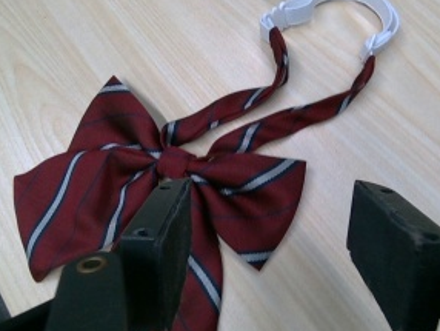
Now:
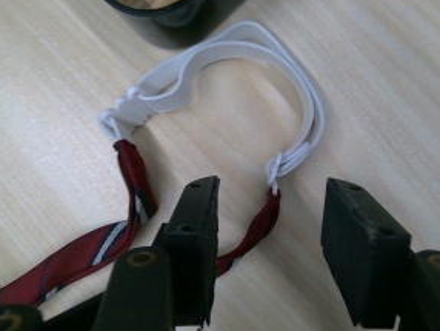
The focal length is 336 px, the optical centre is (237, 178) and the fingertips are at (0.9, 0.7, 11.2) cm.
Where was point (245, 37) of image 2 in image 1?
out of view
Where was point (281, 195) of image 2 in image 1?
[375, 58]
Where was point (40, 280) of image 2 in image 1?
[207, 117]
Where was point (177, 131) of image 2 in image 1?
[301, 38]
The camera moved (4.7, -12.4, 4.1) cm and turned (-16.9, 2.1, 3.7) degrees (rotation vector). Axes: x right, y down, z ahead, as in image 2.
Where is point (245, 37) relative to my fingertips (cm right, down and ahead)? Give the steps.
Match in image 1: out of view, so can't triangulate
Estimated depth: about 12.6 cm
Right of the camera = (x - centre x) * depth / focal length = (245 - 237) * 12.6 / 336 = 0.3 cm
Down from the camera = (y - centre y) * depth / focal length = (37 - 178) * 12.6 / 336 = -5.3 cm
From the fingertips = (right, down, depth) - fingertips = (0.3, -5.3, 12.6) - (0.9, 0.7, 11.2) = (-0.6, -6.0, 1.4) cm
Between the fingers? no
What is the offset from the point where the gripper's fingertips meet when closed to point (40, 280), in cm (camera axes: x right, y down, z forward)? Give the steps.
Match in image 1: (207, 117)
Lens distortion: small
Without the rotation = (207, 117) rotated by (16.9, -2.1, -3.7) degrees = (183, 8)
Shift in y = 8 - 280 = -272 px
Pixels from centre = 8 - 178 = -170 px
Depth = (focal length * move down - pixels from centre * move ahead) / shift = (336 * (-12.4) - (-170) * 4.1) / (-272) = (-4166.4 - (-697)) / (-272) = -3469.4 / (-272) = 12.8 cm
Right of the camera = (x - centre x) * depth / focal length = (40 - 237) * 12.8 / 336 = -7.5 cm
Down from the camera = (y - centre y) * depth / focal length = (280 - 178) * 12.8 / 336 = 3.9 cm
From the fingertips = (right, down, depth) - fingertips = (-7.5, 3.9, 12.8) - (0.9, 0.7, 11.2) = (-8.4, 3.2, 1.6) cm
Between the fingers? no
